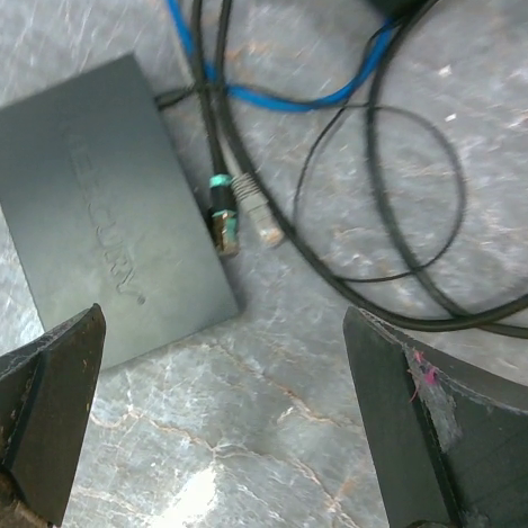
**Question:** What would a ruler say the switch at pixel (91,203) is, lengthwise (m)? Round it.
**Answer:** Around 0.16 metres long.

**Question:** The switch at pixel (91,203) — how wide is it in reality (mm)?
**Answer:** Approximately 99 millimetres.

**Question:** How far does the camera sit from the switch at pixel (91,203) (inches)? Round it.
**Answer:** It's roughly 9 inches from the lens.

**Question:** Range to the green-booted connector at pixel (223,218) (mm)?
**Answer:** About 248 millimetres from the camera.

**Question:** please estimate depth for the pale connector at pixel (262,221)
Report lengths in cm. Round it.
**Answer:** 25 centimetres.

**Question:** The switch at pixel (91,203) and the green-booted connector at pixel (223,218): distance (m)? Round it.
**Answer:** Around 0.07 metres.

